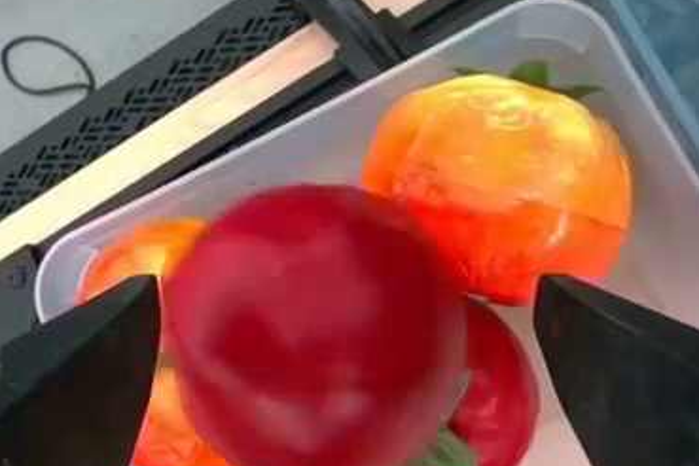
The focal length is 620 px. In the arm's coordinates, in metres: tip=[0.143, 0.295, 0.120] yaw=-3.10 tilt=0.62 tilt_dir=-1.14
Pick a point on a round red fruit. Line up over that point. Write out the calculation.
Round red fruit: pixel (315, 334)
Going straight down, the gripper lands at: (349, 307)
Offset right in the image: about -0.006 m
Offset up in the image: about -0.005 m
Image right, in the arm's axes = (cos(yaw), sin(yaw)) = (cos(-3.10), sin(-3.10)) = (-0.999, -0.042)
Image up, in the arm's axes = (-sin(yaw), cos(yaw)) = (0.042, -0.999)
Move = offset right * image right + offset up * image up = -0.006 * (-0.999, -0.042) + (-0.005) * (0.042, -0.999) = (0.006, 0.005) m
Target = tip + move = (0.143, 0.295) + (0.006, 0.005) = (0.149, 0.300) m
Distance to move = sqrt(0.006^2 + 0.005^2) = 0.008 m
Lined up to begin with (within 0.02 m)? 0.008 < 0.02, so yes
